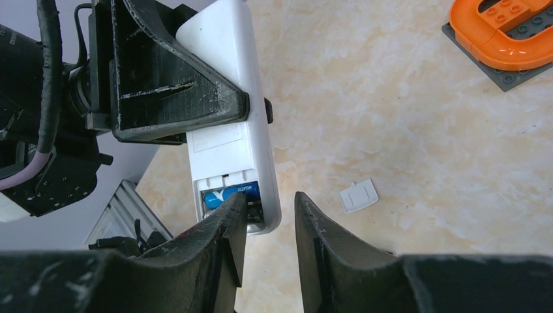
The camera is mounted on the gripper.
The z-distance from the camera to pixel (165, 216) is 22.9 in.
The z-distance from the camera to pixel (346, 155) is 16.4 in.
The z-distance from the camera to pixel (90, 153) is 9.9 in.
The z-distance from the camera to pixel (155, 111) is 6.6 in.
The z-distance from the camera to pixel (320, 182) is 16.7 in.
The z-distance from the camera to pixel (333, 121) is 17.5 in.
